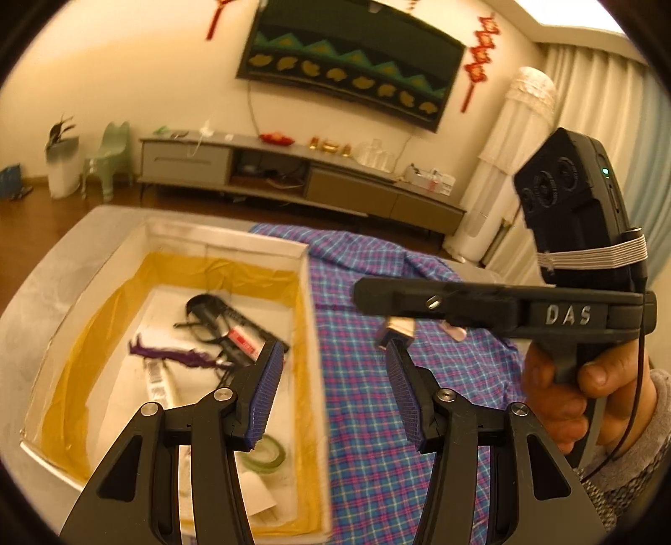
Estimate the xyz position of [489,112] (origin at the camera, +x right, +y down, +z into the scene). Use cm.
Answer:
(129.8, -137.1, 151.7)

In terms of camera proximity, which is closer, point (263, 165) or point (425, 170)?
point (263, 165)

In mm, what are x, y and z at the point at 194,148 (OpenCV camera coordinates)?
(-789, -742, 1199)

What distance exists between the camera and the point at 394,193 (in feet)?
5.064

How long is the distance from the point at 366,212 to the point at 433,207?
1.555ft

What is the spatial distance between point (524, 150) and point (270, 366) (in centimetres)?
205.2

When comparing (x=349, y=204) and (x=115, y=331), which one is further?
(x=349, y=204)

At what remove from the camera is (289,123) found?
1.496 metres

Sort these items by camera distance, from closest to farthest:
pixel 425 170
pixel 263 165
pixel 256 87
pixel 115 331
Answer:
pixel 115 331, pixel 256 87, pixel 263 165, pixel 425 170

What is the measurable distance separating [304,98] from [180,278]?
1.596m

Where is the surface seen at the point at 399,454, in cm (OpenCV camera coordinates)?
(8.0, 20.8, 24.7)

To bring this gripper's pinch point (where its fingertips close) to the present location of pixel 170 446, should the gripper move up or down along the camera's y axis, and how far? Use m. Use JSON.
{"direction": "down", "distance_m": 0.020}

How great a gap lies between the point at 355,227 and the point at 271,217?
563 millimetres

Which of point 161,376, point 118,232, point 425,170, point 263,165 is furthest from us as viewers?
point 425,170

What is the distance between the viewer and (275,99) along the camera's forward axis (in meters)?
1.372

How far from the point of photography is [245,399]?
75mm

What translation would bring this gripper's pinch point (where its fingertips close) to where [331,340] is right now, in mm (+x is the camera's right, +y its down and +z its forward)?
(-1, 55, 236)

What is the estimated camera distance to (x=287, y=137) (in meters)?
1.508

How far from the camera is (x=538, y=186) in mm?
111

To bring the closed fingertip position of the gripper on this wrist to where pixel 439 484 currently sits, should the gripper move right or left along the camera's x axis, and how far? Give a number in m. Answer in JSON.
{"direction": "right", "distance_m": 0.025}

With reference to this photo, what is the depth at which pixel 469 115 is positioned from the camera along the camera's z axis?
1540 millimetres

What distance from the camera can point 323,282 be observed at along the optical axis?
467 mm

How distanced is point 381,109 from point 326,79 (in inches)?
16.21

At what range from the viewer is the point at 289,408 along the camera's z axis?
0.263 meters

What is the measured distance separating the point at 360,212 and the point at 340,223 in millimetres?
174

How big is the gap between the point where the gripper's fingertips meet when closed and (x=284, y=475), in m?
0.181
